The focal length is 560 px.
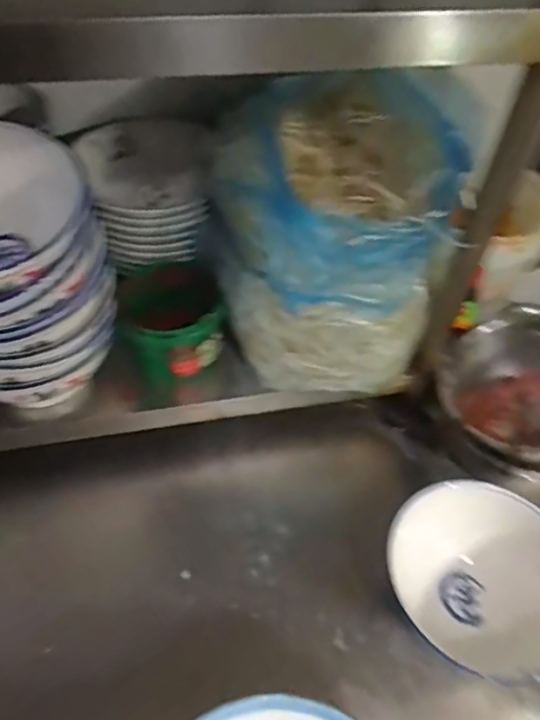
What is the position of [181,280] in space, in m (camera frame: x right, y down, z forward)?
(-0.127, -0.114, 0.806)

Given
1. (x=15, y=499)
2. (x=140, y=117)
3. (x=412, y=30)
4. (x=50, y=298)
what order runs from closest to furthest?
(x=50, y=298) → (x=412, y=30) → (x=15, y=499) → (x=140, y=117)

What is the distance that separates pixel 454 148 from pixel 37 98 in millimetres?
531

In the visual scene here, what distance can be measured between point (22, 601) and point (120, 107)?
719mm

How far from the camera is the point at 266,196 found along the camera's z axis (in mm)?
635

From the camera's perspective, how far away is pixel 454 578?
0.674 meters

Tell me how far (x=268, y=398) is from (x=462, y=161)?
0.374 m

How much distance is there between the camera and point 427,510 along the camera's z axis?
64.0cm

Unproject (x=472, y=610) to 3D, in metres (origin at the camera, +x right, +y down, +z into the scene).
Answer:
(0.235, 0.290, 0.652)

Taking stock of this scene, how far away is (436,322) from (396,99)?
0.996 ft

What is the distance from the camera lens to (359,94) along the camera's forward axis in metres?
0.739

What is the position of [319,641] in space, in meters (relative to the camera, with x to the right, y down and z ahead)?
(0.057, 0.324, 0.648)

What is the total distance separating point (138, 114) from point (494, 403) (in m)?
0.699

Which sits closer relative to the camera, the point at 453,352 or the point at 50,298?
the point at 50,298

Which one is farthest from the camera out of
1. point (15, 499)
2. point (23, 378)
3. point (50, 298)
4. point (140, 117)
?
point (140, 117)

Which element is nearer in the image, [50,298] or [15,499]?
[50,298]

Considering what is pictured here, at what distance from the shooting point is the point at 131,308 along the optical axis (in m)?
0.816

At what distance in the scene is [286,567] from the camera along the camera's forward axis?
26.68 inches

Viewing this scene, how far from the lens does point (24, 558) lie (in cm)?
75.2

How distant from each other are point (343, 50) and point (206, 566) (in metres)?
0.665

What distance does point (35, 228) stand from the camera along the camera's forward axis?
700 millimetres

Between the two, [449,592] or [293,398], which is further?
[293,398]

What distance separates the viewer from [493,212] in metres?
0.604
